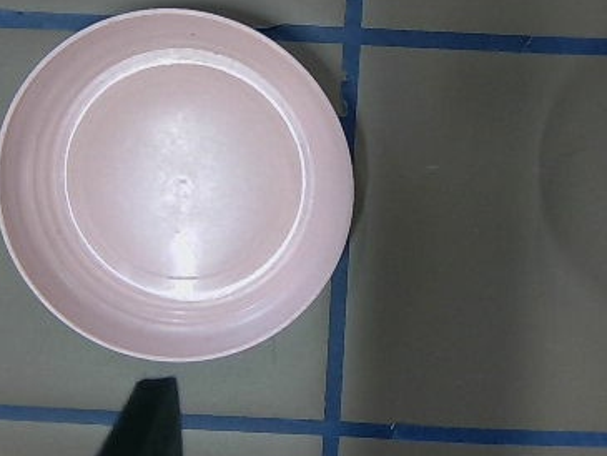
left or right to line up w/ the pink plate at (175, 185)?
Left

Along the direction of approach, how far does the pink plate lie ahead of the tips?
11.7 inches

